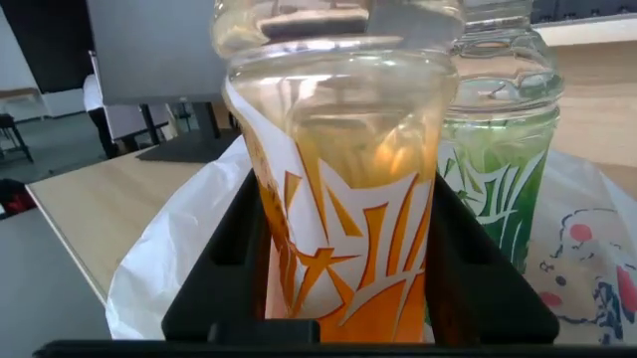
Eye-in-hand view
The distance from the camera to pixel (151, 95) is 51.5 cm.
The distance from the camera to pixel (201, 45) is 45.0 cm.
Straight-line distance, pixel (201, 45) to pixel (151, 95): 13.3 cm.
